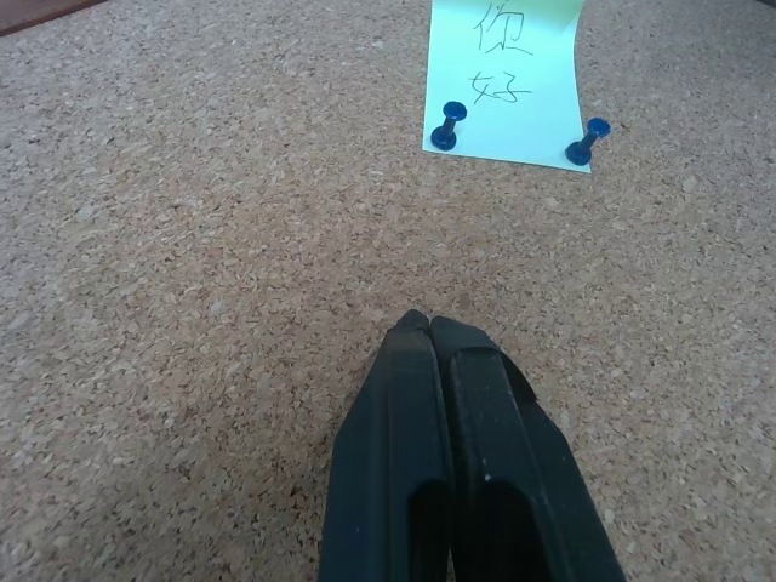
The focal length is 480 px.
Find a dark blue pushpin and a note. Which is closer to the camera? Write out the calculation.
Dark blue pushpin: pixel (443, 136), depth ≈ 14.1 cm
Note: pixel (500, 55), depth ≈ 17.0 cm
Compare the depths: 14.1 < 17.0
Closer to the camera: dark blue pushpin
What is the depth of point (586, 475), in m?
0.096
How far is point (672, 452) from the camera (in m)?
0.101
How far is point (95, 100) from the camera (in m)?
0.138
